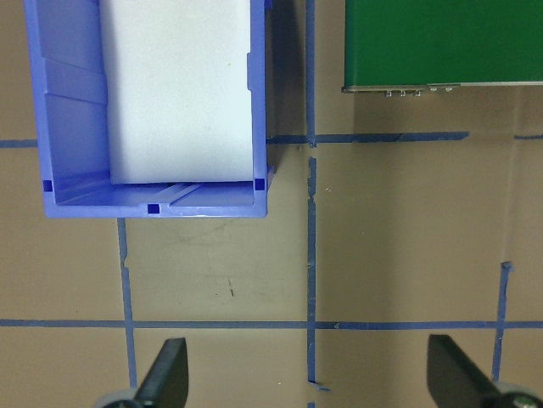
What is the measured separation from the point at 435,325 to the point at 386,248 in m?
0.120

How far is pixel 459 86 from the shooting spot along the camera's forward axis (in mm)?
385

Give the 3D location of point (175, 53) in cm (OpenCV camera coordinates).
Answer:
(-10.8, -16.4, 42.6)

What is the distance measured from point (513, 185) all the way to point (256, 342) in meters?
0.371

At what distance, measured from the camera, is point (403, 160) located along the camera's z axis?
465 mm

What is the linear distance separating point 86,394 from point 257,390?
0.787ft

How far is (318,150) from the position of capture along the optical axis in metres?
0.469

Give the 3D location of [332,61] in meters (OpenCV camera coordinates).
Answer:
(0.066, -0.164, 0.450)

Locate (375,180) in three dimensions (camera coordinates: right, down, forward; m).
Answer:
(0.121, -0.029, 0.471)

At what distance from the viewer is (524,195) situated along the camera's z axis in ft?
1.523

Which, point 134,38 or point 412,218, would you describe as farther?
point 412,218

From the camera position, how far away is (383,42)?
14.89 inches

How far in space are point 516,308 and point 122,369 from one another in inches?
20.44

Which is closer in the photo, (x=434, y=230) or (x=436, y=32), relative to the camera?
(x=436, y=32)

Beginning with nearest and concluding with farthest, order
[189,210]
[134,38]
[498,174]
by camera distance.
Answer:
1. [189,210]
2. [134,38]
3. [498,174]

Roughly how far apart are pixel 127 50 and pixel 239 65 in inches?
4.87

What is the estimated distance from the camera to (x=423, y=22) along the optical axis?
1.226 ft

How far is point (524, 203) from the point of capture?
466 millimetres

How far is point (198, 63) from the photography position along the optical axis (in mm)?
427

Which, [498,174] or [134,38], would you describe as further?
[498,174]

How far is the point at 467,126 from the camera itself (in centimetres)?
45.4

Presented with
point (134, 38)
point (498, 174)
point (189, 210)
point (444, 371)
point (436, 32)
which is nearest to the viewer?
point (444, 371)

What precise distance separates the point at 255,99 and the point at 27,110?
32.5cm
